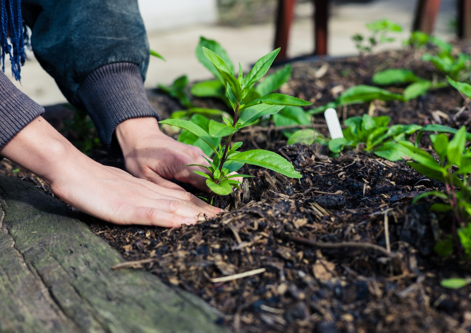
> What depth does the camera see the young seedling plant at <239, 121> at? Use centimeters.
Depth: 67.6 centimeters.
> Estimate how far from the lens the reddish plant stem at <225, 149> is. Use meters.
Its depth is about 0.683 meters.
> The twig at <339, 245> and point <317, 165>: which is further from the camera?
Point <317, 165> is further.
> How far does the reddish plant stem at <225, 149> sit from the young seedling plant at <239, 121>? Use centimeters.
That's roughly 3.4 centimeters.
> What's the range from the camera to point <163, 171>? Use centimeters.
The depth is 77.9 centimeters.
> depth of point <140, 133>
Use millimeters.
That's 826 millimeters.
